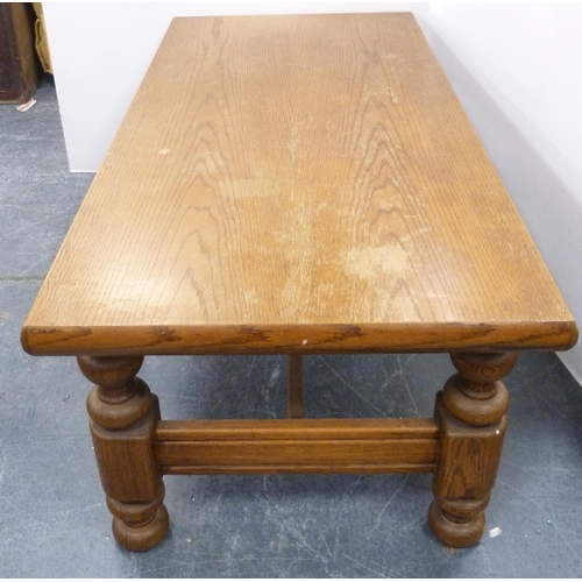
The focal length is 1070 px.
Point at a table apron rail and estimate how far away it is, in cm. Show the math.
Pixel: (297, 446)
Edges: (157, 446), (437, 446)
Apparent size = 437 - 157 = 280 px
Real size ≈ 36.6 cm
Distance = focal length × real size / apparent size = 1070 × 36.6 / 280 = 139.9 cm
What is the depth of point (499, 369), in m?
1.291
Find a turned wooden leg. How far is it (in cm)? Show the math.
Pixel: (126, 449)
Edges: (109, 359), (144, 549)
Apparent size = √((144 - 109)² + (549 - 359)²) = 193 px
Real size ≈ 25.0 cm
Distance = focal length × real size / apparent size = 1070 × 25.0 / 193 = 138.6 cm
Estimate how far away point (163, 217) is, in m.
1.384
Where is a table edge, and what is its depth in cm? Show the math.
Pixel: (300, 339)
Edges: (21, 339), (575, 334)
Apparent size = √((575 - 21)² + (339 - 334)²) = 554 px
Real size ≈ 62.4 cm
Distance = focal length × real size / apparent size = 1070 × 62.4 / 554 = 120.5 cm
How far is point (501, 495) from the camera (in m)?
1.557
